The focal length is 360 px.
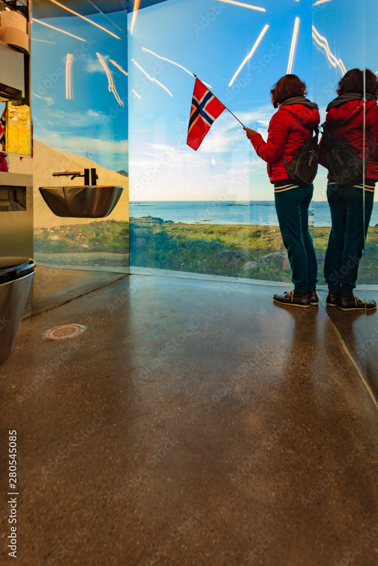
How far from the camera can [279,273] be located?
13.0 feet

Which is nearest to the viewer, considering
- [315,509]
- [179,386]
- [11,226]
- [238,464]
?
[315,509]

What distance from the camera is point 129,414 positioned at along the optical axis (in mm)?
1493

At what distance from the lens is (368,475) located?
44.9 inches

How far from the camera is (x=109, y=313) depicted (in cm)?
290

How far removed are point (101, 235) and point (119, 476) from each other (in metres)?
3.06

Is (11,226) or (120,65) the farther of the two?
(120,65)

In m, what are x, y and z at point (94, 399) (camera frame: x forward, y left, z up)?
(1.61, 0.43, -0.53)

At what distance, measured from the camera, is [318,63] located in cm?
326

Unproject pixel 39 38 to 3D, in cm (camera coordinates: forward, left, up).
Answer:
(262, 110, 181)

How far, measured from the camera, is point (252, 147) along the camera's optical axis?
3.86 meters

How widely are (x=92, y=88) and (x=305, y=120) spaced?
2094 mm

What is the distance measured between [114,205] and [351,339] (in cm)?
234

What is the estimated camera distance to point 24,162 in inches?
101

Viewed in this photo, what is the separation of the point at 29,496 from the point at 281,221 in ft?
8.43

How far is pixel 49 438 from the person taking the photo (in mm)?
1327

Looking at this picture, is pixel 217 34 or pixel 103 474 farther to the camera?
pixel 217 34

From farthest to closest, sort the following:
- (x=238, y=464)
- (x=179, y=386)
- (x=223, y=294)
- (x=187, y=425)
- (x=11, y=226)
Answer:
1. (x=223, y=294)
2. (x=11, y=226)
3. (x=179, y=386)
4. (x=187, y=425)
5. (x=238, y=464)

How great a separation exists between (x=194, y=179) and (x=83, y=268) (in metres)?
1.63

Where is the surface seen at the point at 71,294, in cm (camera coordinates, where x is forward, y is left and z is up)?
(338, 112, -11)

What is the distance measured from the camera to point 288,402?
62.1 inches

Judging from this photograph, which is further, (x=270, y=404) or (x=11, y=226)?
(x=11, y=226)

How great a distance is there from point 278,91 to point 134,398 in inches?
100
